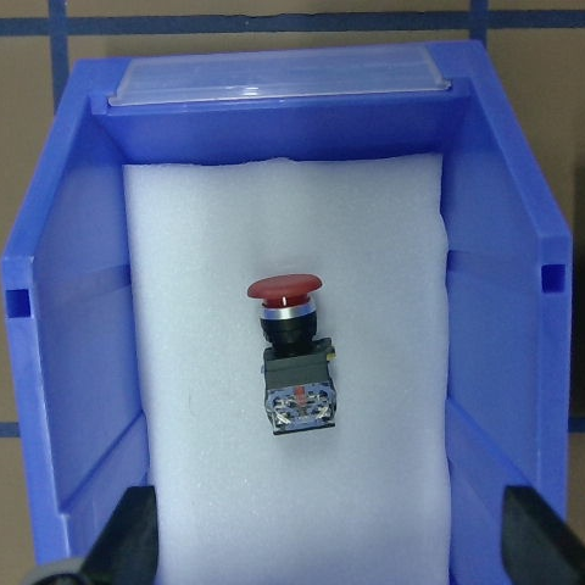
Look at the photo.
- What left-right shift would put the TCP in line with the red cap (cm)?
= 1.4 left
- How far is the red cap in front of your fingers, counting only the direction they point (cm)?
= 11.9
